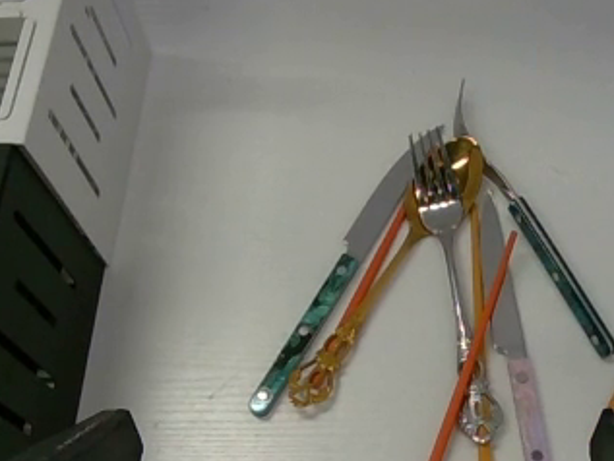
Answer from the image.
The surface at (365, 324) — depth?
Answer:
457 mm.
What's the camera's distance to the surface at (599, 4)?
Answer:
569 mm.
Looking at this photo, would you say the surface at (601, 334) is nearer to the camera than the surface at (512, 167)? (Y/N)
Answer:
Y.
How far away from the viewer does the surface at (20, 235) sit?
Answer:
392 mm.
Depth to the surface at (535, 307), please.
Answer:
449 mm.
